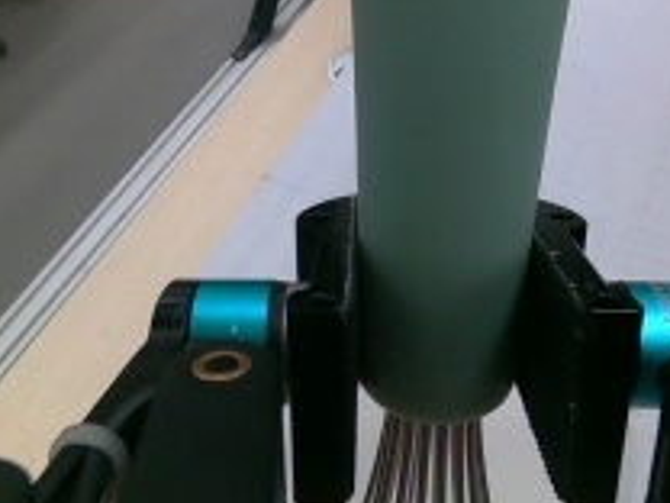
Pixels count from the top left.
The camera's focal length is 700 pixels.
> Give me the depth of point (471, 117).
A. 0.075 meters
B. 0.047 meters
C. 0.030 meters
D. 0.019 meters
A.
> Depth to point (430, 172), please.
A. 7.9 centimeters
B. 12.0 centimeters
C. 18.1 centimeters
A.
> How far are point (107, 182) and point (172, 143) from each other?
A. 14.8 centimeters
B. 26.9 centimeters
A.
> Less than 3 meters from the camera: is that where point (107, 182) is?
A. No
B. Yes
B.
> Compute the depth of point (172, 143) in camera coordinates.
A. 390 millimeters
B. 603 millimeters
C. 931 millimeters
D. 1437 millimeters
D.
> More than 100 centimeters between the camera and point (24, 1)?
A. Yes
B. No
A.
